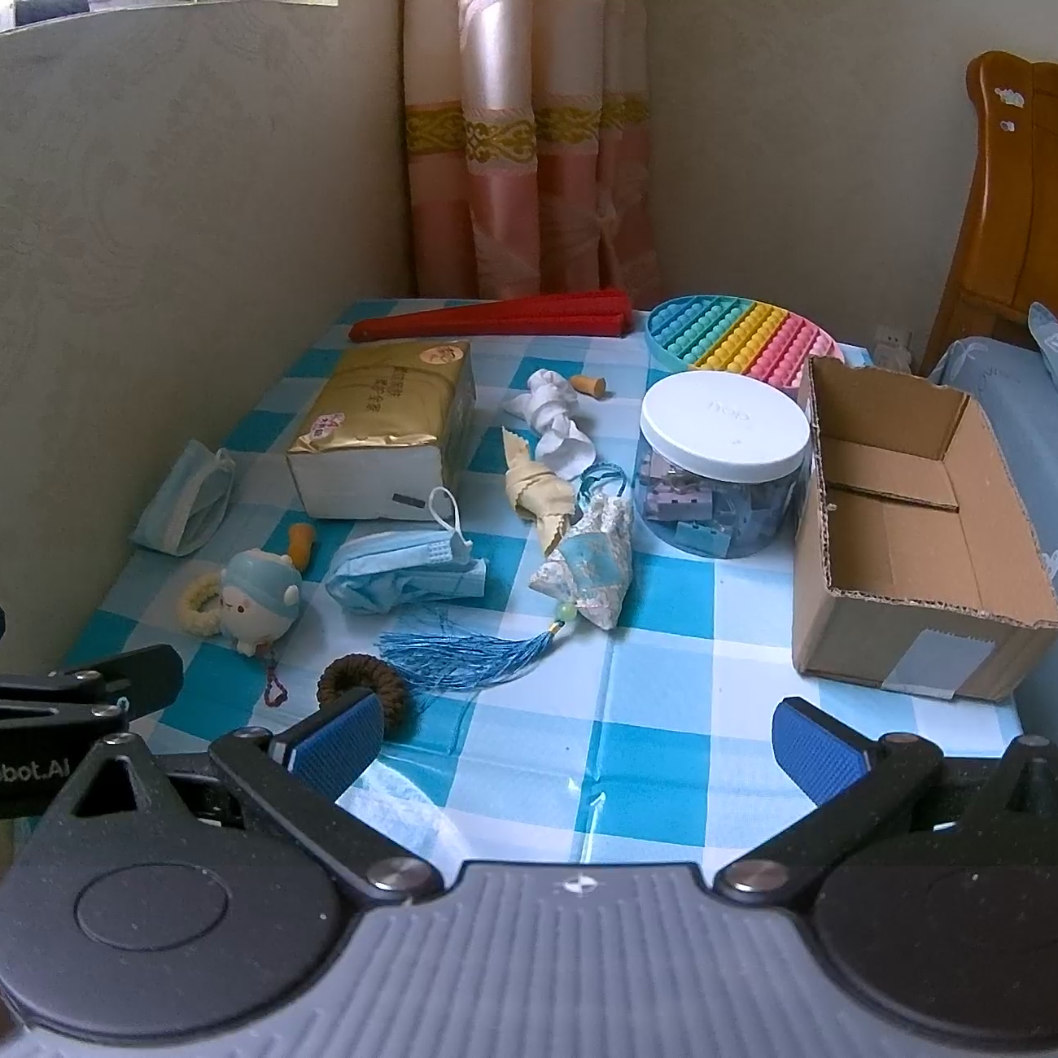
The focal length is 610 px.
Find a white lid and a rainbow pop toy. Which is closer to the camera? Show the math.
White lid: pixel (720, 424), depth ≈ 31.8 cm
Rainbow pop toy: pixel (711, 332), depth ≈ 53.6 cm
Depths: 31.8 < 53.6
Closer to the camera: white lid
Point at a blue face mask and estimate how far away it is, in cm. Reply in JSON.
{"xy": [381, 570], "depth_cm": 28.8}
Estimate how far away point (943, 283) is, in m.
1.027
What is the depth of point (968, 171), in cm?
83.4
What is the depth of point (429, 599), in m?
0.309
